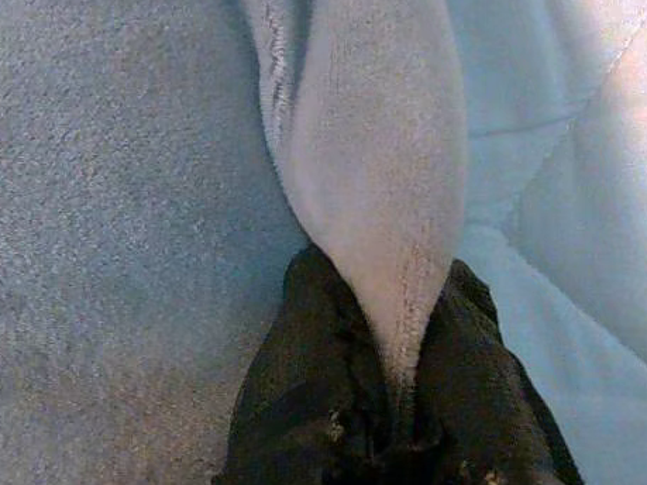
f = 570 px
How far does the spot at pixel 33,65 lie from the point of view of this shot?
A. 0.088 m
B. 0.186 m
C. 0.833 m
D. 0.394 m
A. 0.088 m
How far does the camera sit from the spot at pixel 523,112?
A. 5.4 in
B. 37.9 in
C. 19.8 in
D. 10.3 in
A. 5.4 in
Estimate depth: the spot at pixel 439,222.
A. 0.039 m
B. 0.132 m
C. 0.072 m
C. 0.072 m
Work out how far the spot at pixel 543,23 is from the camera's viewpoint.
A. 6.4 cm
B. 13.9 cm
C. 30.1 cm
B. 13.9 cm
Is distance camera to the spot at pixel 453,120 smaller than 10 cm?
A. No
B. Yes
B. Yes
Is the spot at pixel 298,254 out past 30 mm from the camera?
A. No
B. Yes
B. Yes
